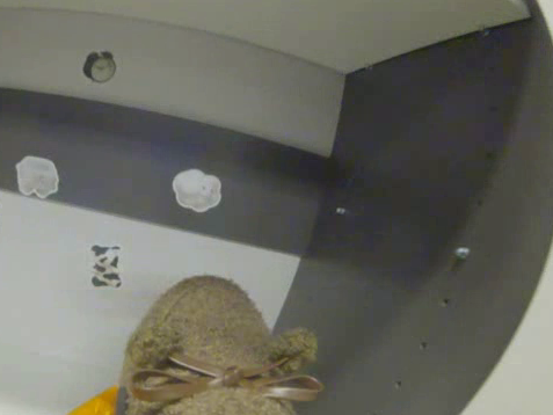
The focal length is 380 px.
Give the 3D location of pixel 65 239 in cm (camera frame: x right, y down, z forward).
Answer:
(-20.8, 3.5, 32.5)

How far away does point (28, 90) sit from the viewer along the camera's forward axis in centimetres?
29.4

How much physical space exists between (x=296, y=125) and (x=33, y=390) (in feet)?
1.36

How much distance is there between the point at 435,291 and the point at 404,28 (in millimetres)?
215

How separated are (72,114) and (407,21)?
31.8 cm

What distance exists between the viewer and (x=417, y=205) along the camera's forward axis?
0.24m

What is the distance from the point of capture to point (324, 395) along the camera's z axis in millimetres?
261

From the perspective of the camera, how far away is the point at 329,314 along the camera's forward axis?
1.007ft

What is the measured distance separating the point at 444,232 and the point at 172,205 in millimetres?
251

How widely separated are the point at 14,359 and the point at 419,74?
1.688 feet

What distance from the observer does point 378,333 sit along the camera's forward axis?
0.780 feet

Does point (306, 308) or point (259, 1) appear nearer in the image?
point (259, 1)

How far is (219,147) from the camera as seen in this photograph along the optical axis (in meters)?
0.36

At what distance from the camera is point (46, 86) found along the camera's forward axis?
0.30m

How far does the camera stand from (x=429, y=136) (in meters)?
0.25

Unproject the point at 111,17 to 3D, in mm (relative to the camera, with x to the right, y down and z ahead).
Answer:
(-147, -229, 313)

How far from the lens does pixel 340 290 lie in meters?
0.31

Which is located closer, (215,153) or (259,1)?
(259,1)

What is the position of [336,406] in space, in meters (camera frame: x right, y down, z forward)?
(0.058, 0.159, 0.239)

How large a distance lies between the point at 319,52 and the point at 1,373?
1.667 ft
